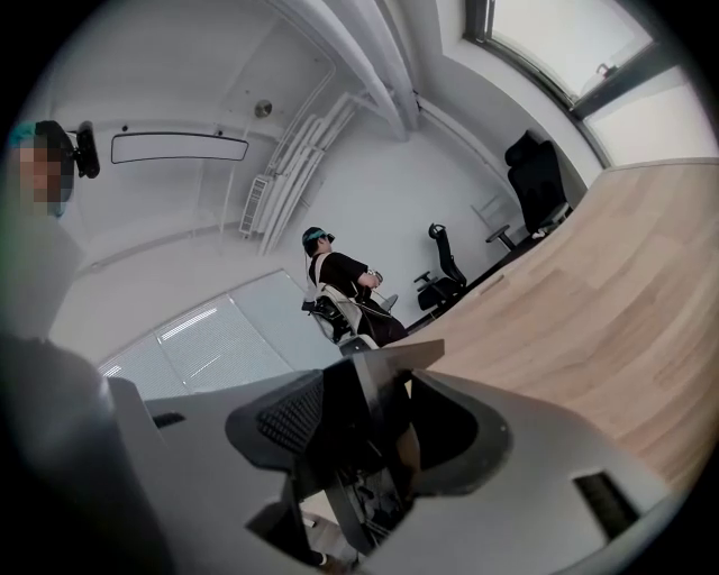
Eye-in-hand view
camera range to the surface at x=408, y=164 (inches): 68.8
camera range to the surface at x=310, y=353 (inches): 88.3
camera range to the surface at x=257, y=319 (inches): 80.4
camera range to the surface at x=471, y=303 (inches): 21.6
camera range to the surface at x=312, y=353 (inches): 89.0
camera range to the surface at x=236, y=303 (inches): 77.3
